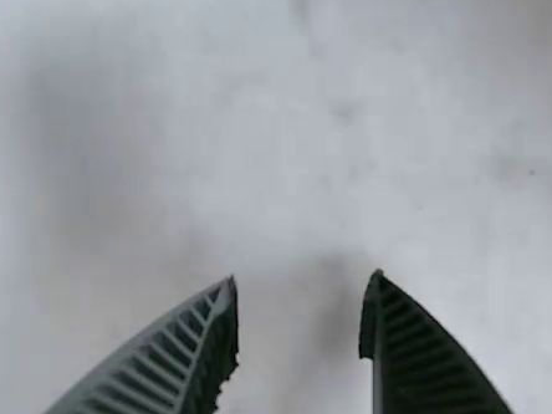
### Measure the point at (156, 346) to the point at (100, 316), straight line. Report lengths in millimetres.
88

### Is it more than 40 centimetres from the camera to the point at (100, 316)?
no

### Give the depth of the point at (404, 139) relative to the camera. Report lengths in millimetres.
159

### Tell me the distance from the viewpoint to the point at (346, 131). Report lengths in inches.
6

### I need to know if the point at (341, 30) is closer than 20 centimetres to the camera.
yes

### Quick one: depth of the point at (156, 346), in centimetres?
11

